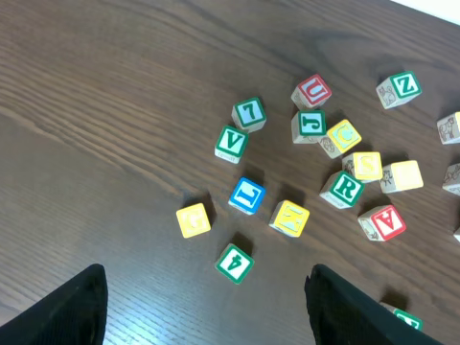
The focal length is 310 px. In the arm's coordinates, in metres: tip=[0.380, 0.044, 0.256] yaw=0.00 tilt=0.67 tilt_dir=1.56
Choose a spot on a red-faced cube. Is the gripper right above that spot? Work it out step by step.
Red-faced cube: pixel (381, 223)
Going straight down, the gripper lands at: (199, 251)
Offset right in the picture ≈ 0.191 m
Offset up in the picture ≈ 0.032 m
Picture right, in the arm's axes = (cos(yaw), sin(yaw)) = (cos(0.00), sin(0.00)) = (1.000, 0.000)
Picture up, in the arm's axes = (-sin(yaw), cos(yaw)) = (0.000, 1.000)
Move = offset right × picture right + offset up × picture up = 0.191 × (1.000, 0.000) + 0.032 × (0.000, 1.000) = (0.191, 0.032) m
New position = tip + move = (0.380, 0.044) + (0.191, 0.032) = (0.571, 0.076) m
Distance to move = √(0.191² + 0.032²) = 0.194 m
Lined up (within 0.02 m)? 0.194 ≥ 0.02, so no
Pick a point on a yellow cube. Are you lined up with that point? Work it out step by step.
Yellow cube: pixel (193, 218)
Going straight down, the gripper lands at: (199, 251)
Offset right in the picture ≈ -0.008 m
Offset up in the picture ≈ 0.035 m
Picture right, in the arm's axes = (cos(yaw), sin(yaw)) = (cos(0.00), sin(0.00)) = (1.000, 0.000)
Picture up, in the arm's axes = (-sin(yaw), cos(yaw)) = (0.000, 1.000)
Move = offset right × picture right + offset up × picture up = -0.008 × (1.000, 0.000) + 0.035 × (0.000, 1.000) = (-0.008, 0.035) m
New position = tip + move = (0.380, 0.044) + (-0.008, 0.035) = (0.372, 0.079) m
Distance to move = √((-0.008)² + 0.035²) = 0.036 m
Lined up (within 0.02 m)? 0.036 ≥ 0.02, so no
